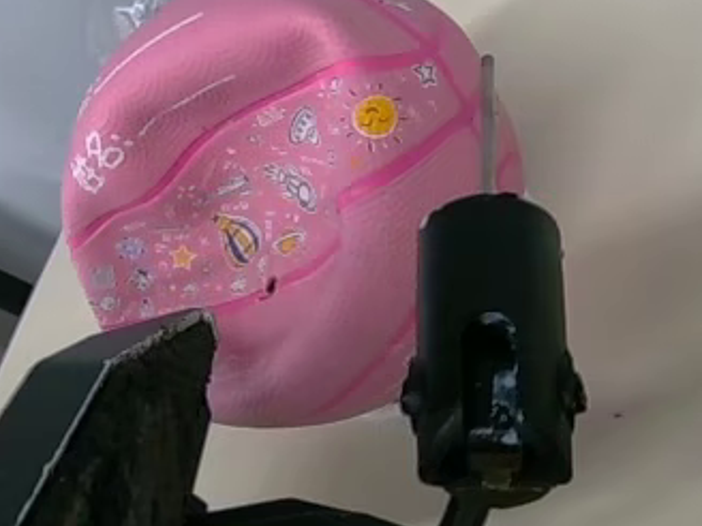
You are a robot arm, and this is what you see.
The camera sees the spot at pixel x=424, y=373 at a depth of 4 inches.
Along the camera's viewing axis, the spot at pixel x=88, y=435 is 3 inches out.
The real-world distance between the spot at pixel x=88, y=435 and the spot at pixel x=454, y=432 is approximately 2 inches.
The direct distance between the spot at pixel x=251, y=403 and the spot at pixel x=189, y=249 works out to 3 inches.
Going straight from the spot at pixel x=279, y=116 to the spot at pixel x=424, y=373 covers 7 inches.
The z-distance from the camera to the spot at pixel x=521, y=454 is 4 inches.
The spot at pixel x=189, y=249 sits 12 inches from the camera.
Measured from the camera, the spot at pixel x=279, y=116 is 10 inches away.
